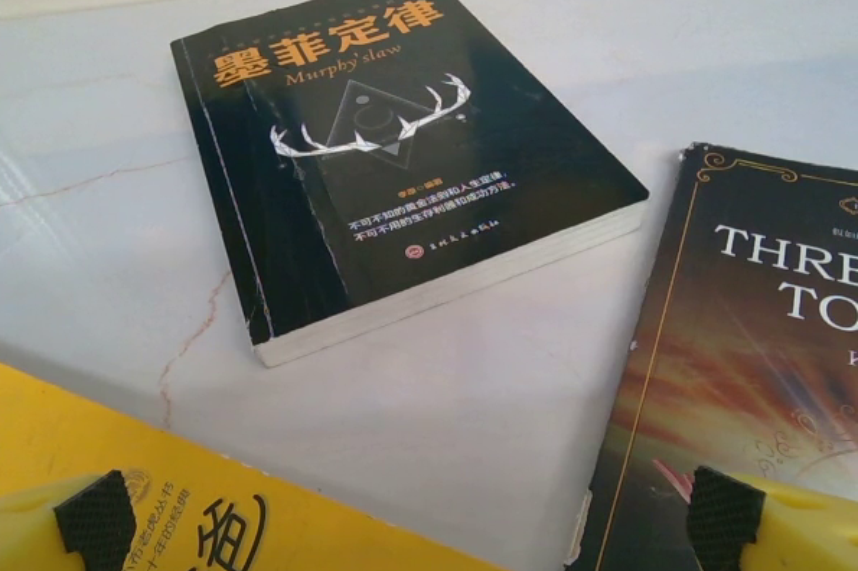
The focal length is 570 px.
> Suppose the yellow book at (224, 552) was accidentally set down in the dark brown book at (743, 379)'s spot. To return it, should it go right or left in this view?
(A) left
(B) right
(A)
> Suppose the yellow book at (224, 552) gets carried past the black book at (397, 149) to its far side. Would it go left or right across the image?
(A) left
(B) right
(B)
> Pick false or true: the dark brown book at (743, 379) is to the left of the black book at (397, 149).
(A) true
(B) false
(B)
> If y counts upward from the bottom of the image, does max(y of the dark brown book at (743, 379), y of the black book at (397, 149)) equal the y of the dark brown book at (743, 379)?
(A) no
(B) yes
(A)
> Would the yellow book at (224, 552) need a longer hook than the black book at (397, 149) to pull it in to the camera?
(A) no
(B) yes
(A)
